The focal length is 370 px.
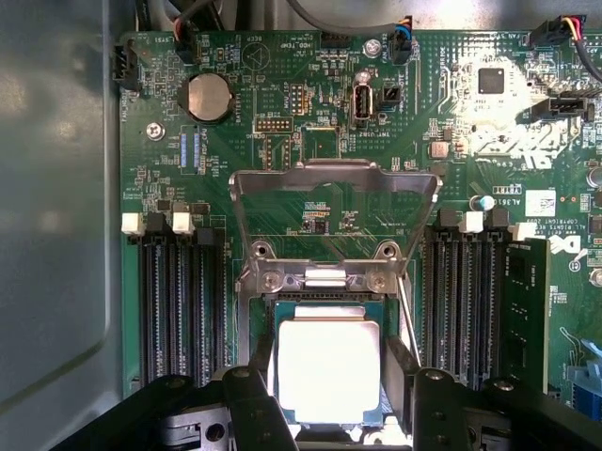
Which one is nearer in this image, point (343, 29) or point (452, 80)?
point (343, 29)

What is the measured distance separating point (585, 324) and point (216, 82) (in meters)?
0.194

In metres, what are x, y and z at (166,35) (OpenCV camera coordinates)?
(-0.059, -0.086, 0.162)

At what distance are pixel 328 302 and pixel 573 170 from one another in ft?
0.399

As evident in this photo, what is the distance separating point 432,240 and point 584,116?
0.087 m

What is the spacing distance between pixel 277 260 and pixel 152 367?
77 millimetres

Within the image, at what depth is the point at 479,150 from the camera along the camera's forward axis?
0.161 metres

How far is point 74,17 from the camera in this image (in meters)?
0.135

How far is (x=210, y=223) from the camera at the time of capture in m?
0.164

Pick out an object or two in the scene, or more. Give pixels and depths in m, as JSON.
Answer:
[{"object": "green motherboard", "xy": [311, 211], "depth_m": 0.163}, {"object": "flat square silver-topped cpu", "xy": [327, 377], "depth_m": 0.146}]

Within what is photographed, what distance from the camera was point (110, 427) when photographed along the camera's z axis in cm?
7.7

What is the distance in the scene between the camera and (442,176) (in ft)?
0.527

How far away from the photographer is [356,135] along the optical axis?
16.1 centimetres

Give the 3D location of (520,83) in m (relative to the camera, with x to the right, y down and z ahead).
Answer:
(0.096, -0.064, 0.159)

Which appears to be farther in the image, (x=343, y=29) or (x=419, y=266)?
(x=419, y=266)

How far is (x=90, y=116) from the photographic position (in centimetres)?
14.6

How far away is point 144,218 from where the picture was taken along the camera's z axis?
16.4 centimetres
